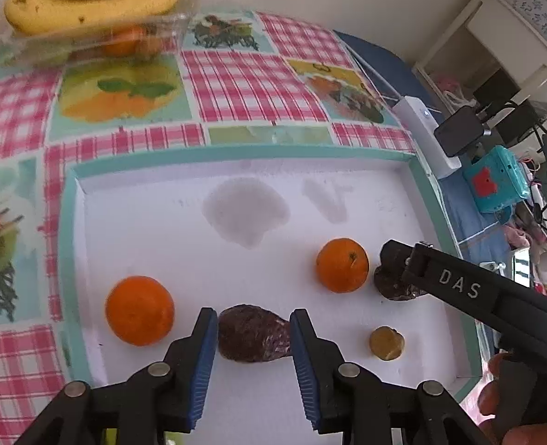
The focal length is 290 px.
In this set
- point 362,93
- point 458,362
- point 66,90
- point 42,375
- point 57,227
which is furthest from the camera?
point 362,93

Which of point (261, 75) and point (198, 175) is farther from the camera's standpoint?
point (261, 75)

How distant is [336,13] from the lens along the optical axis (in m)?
0.352

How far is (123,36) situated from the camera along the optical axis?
17.2 centimetres

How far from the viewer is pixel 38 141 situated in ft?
0.459

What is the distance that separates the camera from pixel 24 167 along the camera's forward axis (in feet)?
0.432

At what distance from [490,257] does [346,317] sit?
26.4 cm

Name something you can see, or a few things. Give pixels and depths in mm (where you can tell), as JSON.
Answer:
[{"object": "clear plastic box", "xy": [98, 45]}, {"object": "small brown fruit", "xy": [387, 343], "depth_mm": 161}, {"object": "larger dark wrinkled fruit", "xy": [396, 290], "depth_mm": 179}]

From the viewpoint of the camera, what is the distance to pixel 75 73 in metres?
0.175

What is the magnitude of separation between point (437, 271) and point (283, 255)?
97 millimetres

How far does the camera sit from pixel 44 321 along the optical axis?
10.9 centimetres

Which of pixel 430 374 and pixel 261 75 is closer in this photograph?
pixel 430 374

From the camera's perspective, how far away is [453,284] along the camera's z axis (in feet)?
0.296

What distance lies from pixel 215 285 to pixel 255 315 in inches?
1.40

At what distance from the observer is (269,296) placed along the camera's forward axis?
0.530 ft

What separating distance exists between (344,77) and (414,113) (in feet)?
0.313

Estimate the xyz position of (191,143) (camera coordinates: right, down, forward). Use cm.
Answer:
(-5.5, -5.4, 18.1)

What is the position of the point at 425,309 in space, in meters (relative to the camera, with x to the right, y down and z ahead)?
(0.128, 0.070, 0.205)
